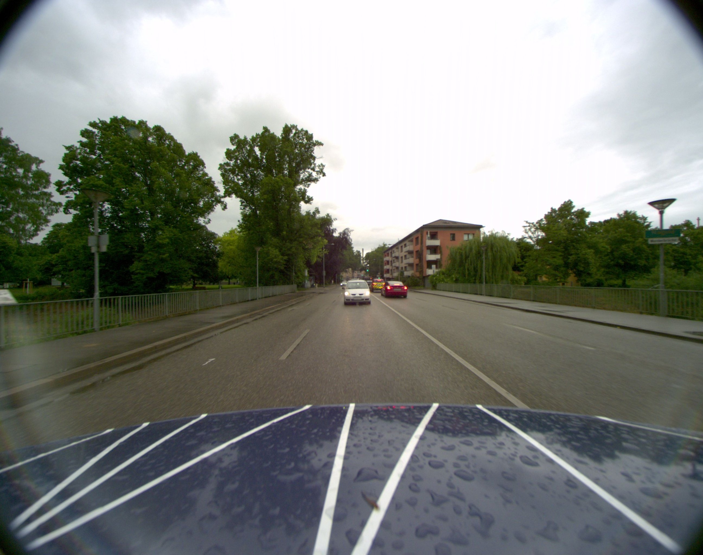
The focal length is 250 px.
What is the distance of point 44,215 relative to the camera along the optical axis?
41207 millimetres

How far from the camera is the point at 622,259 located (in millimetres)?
37174

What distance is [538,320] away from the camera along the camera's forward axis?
982cm

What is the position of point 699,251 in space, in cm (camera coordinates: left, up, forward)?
(-5479, 463, 3909)

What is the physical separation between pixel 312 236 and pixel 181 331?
21219 millimetres

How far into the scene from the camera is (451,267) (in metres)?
35.1

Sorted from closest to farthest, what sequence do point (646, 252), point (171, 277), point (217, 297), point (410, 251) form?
point (217, 297) < point (171, 277) < point (646, 252) < point (410, 251)

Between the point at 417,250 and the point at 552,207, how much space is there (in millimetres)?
22693

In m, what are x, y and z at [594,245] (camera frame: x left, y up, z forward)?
(-35.47, 5.07, 36.32)

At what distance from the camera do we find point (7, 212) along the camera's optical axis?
38.6 metres

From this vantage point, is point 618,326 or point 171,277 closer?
point 618,326

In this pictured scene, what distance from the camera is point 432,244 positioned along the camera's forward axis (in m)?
46.3

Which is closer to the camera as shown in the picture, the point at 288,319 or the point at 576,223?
the point at 288,319

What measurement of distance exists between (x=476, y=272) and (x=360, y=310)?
25.5m

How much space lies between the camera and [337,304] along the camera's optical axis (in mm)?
16532

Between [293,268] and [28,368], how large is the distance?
97.1 ft

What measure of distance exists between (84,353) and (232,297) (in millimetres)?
10159

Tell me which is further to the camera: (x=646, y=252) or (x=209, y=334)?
(x=646, y=252)

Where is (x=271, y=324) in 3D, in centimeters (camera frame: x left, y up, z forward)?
(314, -172, 954)

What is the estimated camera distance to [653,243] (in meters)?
9.37

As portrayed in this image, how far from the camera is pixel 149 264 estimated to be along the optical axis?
85.1 ft

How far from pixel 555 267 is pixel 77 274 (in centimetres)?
6021

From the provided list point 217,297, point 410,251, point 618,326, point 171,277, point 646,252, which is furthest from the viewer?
point 410,251
